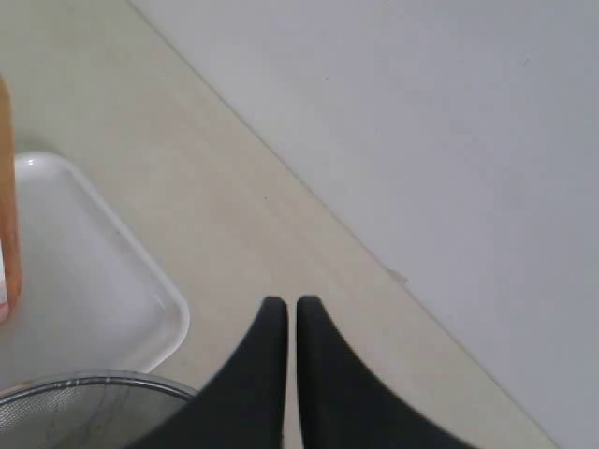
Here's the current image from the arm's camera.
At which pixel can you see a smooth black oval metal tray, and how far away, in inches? This image doesn't seem to have a smooth black oval metal tray in it.
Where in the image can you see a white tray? x=141, y=282
